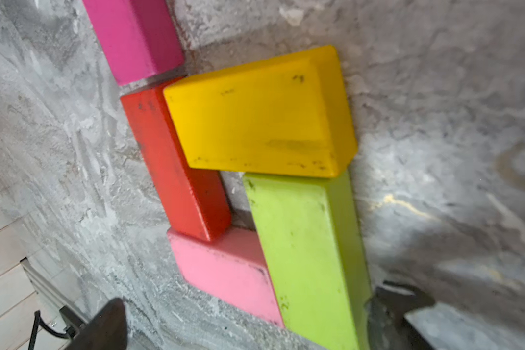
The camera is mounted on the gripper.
how much do i slide the jaws over and up or down so they're lined up on the yellow block at (262, 115)
A rough figure will do.
=> 0 centimeters to the right / 5 centimeters up
In this wrist-cam shot, is the lime green block at (306, 258) on the left or the right side of the fingers?
=> right
